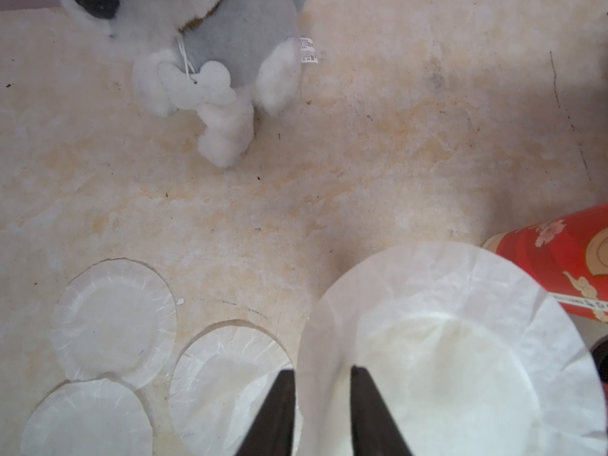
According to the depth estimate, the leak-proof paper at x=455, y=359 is 104 millimeters from the camera.
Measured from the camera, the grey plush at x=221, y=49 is 197 millimeters away.
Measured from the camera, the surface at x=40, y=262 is 290 millimeters away.
